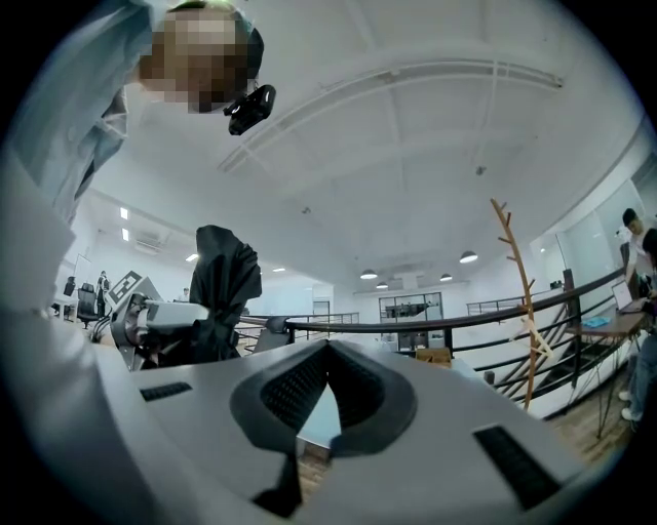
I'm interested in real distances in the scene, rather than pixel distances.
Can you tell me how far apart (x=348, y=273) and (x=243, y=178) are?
4.889 metres

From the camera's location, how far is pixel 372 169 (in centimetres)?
271.0

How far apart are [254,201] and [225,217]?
0.705m

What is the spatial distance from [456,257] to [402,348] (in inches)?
187.71

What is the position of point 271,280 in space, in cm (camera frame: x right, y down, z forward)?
(-261.0, 77.1, 653.3)

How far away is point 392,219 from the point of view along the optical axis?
413.7 centimetres

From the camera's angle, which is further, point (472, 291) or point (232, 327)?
point (472, 291)

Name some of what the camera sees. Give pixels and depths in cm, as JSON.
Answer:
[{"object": "umbrella", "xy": [224, 276], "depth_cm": 16.5}]

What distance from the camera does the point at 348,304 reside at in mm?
6522

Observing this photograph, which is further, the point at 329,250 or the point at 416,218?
the point at 329,250

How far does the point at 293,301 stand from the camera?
5953mm

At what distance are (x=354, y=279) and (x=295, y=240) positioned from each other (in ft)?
11.991

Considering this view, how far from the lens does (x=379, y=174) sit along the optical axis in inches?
110.78

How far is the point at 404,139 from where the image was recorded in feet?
6.704

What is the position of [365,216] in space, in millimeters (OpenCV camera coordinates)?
(956, -1258, 4057)

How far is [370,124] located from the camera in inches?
73.43

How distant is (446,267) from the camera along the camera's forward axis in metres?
6.005

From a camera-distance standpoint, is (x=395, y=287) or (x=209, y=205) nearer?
(x=209, y=205)
